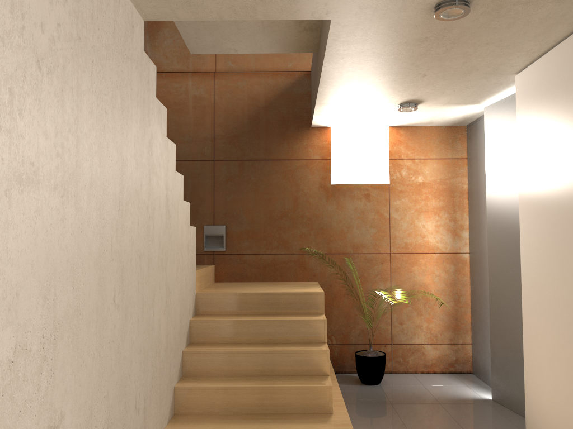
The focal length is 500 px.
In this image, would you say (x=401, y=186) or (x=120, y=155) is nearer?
(x=120, y=155)

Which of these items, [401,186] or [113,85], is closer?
[113,85]

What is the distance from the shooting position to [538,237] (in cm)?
321

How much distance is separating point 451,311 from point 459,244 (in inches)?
27.0

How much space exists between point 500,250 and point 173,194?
2658 millimetres

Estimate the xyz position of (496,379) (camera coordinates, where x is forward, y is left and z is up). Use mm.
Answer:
(4123, -1741, -1369)

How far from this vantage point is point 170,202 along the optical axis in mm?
3211

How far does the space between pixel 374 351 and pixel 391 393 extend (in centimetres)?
43

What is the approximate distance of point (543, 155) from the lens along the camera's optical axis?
3.14 metres

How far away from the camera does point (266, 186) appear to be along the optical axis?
201 inches

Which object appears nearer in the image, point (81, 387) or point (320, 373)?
point (81, 387)

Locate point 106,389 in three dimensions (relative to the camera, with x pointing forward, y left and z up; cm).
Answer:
(208, 76, -73)

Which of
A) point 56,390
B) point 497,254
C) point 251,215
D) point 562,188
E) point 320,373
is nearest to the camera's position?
point 56,390

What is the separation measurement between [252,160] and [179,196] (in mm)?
1740

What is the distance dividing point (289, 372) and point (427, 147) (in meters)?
2.81

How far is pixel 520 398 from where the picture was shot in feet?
12.5

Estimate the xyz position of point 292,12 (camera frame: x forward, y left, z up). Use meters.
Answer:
(2.55, -0.03, 1.04)

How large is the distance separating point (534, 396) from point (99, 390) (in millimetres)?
2754

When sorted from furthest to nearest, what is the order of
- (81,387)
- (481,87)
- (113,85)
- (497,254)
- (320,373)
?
(497,254) > (481,87) > (320,373) > (113,85) > (81,387)

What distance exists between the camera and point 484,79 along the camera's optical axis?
143 inches

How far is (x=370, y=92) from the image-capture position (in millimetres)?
3953

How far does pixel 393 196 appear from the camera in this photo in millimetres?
5094

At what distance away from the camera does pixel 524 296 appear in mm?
3406
